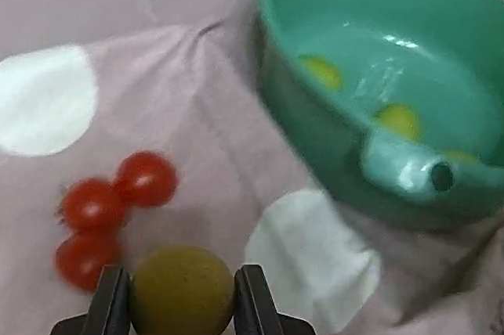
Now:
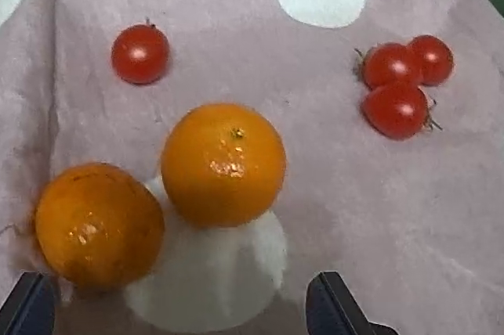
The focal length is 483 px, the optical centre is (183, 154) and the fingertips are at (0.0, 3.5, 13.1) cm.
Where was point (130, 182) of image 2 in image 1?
out of view
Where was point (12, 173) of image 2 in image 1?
out of view
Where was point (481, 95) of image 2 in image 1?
[211, 214]
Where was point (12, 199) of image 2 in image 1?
out of view
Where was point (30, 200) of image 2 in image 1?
out of view
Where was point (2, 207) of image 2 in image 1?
out of view
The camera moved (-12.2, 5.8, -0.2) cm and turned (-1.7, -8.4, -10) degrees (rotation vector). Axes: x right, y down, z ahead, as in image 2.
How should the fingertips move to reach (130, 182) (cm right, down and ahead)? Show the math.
Same point in image 1: out of view, so can't triangulate
Depth ≈ 15.5 cm
Right of the camera = (x − centre x) × depth ÷ focal length = (130 − 183) × 15.5 ÷ 483 = -1.7 cm
Down from the camera = (y − centre y) × depth ÷ focal length = (182 − 154) × 15.5 ÷ 483 = 0.9 cm
Offset = (right, down, depth) − fingertips = (-1.7, 0.9, 15.5) − (0.0, 3.5, 13.1) = (-1.7, -2.6, 2.4) cm
If I closed now, would that point be between the fingertips? no
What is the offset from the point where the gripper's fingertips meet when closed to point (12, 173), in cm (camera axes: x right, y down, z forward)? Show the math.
Same point in image 1: out of view, so can't triangulate
Depth ≈ 15.7 cm
Right of the camera ≈ -5.8 cm
Down from the camera ≈ 0.6 cm
Offset = (right, down, depth) − fingertips = (-5.8, 0.6, 15.7) − (0.0, 3.5, 13.1) = (-5.8, -2.9, 2.6) cm
If I closed now, would that point be between the fingertips? no
